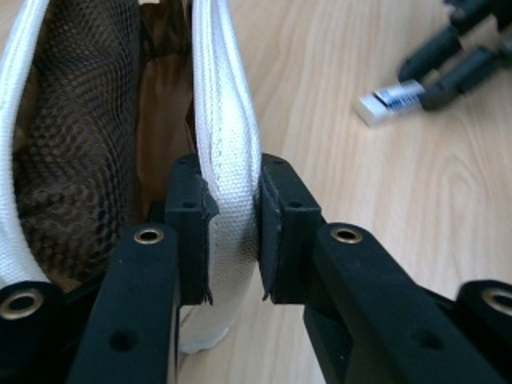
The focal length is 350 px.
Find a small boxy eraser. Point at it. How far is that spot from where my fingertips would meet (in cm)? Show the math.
Where the fingertips would meet: at (220, 177), depth ≈ 10.8 cm
Small boxy eraser: at (389, 101), depth ≈ 21.5 cm
Forward = object depth − fingertip depth = 21.5 − 10.8 = 10.7 cm
Right of the fingertips ≈ 11.0 cm
Down from the fingertips ≈ -5.2 cm
Straight-line distance = √(forward² + right² + down²) = √(10.7² + 11.0² + (-5.2)²) = 16.2 cm
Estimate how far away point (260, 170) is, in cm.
10.2
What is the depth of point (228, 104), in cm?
10.3
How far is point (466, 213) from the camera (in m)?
0.181
